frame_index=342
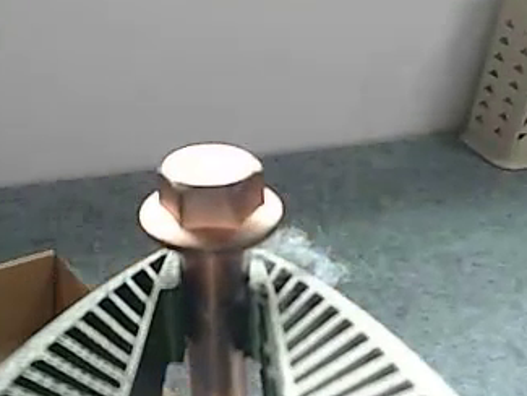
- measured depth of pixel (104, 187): 54.7 centimetres
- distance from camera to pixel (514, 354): 47.0 centimetres
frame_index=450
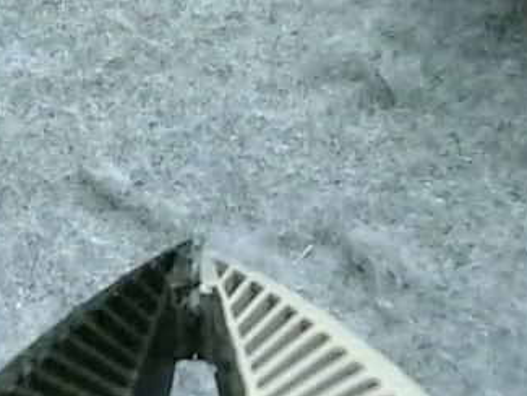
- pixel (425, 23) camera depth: 15.4 centimetres
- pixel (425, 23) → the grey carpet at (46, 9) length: 8.6 centimetres
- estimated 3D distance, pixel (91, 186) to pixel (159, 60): 3.2 centimetres
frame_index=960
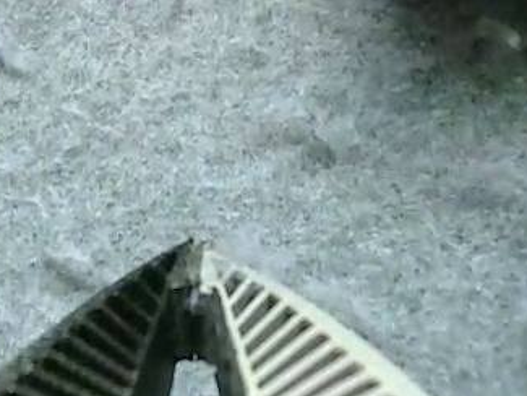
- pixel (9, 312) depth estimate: 16.7 centimetres
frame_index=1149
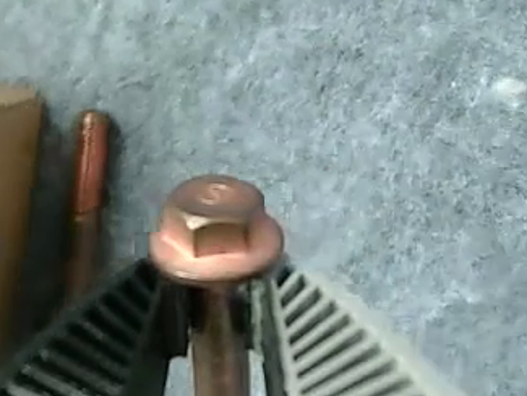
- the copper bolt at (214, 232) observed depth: 11.5 centimetres
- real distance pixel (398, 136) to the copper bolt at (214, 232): 9.0 centimetres
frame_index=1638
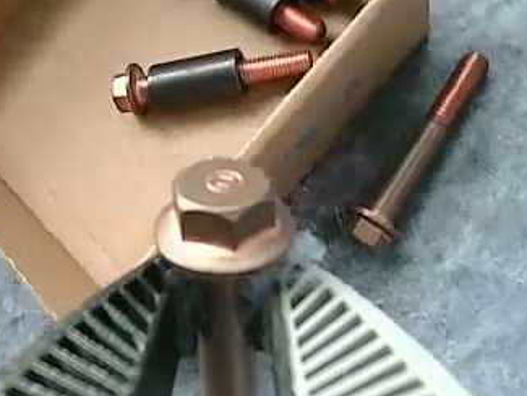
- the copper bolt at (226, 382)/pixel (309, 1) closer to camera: the copper bolt at (226, 382)
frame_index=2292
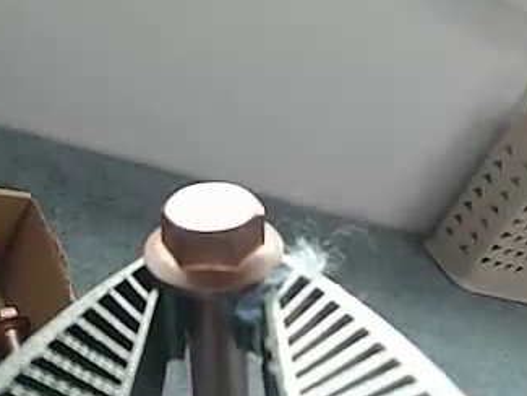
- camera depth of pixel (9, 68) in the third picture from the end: 19.9 centimetres
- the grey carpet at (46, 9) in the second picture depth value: 16.7 centimetres
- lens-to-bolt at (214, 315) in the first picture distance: 12.4 centimetres
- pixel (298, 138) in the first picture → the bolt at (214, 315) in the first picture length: 51.4 centimetres
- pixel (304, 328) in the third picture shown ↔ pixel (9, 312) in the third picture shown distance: 8.6 centimetres
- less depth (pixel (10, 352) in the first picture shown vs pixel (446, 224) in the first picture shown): pixel (10, 352) in the first picture shown
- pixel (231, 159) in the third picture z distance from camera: 16.5 centimetres
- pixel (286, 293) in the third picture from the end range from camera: 11.6 centimetres
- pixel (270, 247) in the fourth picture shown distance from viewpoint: 12.0 centimetres
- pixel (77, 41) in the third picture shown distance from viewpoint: 18.0 centimetres
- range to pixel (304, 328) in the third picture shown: 10.9 centimetres
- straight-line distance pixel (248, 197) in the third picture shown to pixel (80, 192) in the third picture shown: 4.1 centimetres
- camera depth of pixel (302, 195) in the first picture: 58.4 centimetres
